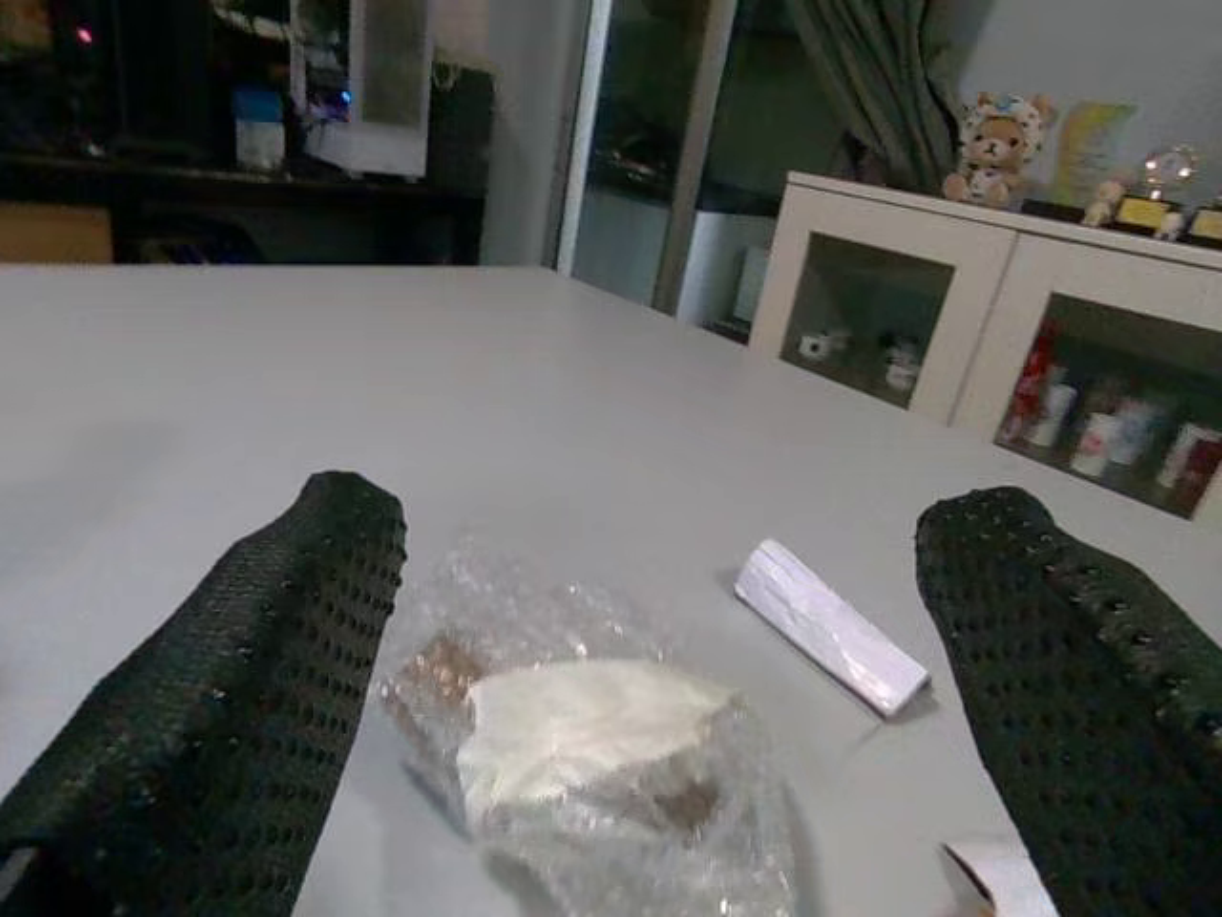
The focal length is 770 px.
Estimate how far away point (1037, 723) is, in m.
0.077
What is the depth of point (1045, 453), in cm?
104.2
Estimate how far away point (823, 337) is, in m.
1.277
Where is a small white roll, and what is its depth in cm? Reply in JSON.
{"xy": [831, 625], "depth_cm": 33.7}
